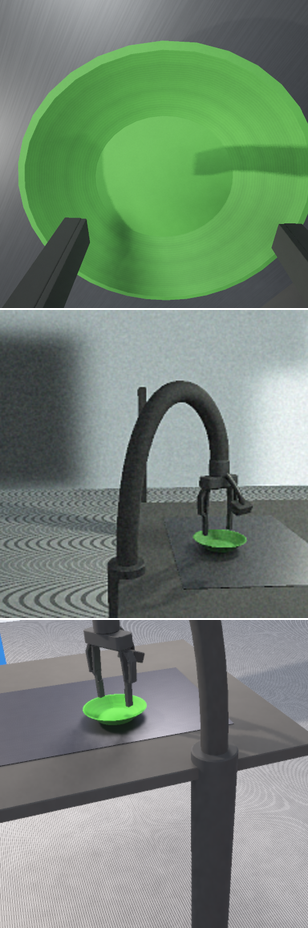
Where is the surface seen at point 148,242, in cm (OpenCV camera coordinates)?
(-0.3, 5.9, 13.7)

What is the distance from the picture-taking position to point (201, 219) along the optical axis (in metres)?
0.132

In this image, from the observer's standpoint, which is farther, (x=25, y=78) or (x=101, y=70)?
(x=25, y=78)

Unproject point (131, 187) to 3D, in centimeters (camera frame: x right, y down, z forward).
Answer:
(-1.4, 2.0, 12.4)

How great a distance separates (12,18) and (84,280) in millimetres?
174

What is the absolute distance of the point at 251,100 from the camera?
9.0 centimetres

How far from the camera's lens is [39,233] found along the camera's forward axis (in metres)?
0.112

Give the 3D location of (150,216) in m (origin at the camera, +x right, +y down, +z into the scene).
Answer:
(-0.002, 0.040, 0.132)

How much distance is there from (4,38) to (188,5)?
0.289 feet

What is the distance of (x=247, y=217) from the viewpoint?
0.123 m

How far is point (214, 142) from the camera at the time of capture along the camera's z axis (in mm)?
113

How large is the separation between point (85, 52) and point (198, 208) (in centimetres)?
10.7

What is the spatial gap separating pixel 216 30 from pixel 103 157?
3.33 inches

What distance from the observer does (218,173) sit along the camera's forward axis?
0.120 metres

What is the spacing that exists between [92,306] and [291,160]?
0.610 feet

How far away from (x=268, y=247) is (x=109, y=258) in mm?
94

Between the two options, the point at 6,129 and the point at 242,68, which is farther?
the point at 6,129

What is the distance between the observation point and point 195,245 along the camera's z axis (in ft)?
0.442

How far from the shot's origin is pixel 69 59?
0.102m

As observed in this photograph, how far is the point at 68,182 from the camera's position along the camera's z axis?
11.5cm
